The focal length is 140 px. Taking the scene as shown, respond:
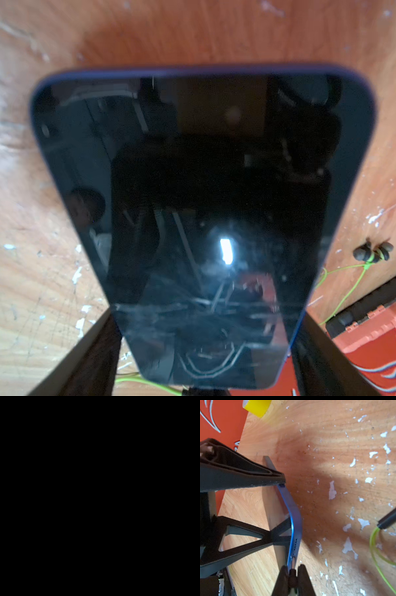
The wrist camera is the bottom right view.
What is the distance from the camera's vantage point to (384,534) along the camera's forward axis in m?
0.10

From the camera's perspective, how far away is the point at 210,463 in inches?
3.66

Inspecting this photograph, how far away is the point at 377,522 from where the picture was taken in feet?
0.36

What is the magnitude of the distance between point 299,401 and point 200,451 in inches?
8.10

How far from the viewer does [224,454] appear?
115 mm

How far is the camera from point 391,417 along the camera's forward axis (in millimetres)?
118

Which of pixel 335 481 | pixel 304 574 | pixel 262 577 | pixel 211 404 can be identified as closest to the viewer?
pixel 304 574

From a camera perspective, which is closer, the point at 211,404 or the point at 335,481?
the point at 335,481

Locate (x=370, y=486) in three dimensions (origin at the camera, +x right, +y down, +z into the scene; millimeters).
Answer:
(62, -9, 118)

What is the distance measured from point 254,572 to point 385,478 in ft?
0.76

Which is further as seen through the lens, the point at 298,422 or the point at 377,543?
the point at 298,422

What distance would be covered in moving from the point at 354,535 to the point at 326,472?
71 mm

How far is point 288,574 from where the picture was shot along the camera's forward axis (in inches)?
3.42

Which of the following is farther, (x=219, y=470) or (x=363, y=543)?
(x=363, y=543)

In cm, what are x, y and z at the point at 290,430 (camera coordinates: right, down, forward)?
(-1.4, -11.4, 24.3)

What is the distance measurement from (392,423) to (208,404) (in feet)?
1.94

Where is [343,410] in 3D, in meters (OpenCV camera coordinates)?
(0.053, -0.096, 0.159)

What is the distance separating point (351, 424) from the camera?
146mm

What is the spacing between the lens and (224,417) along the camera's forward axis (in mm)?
506

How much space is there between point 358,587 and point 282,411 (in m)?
0.31

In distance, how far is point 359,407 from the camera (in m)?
0.14

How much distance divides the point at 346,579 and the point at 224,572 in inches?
12.79

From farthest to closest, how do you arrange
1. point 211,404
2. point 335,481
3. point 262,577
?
point 211,404 > point 262,577 > point 335,481
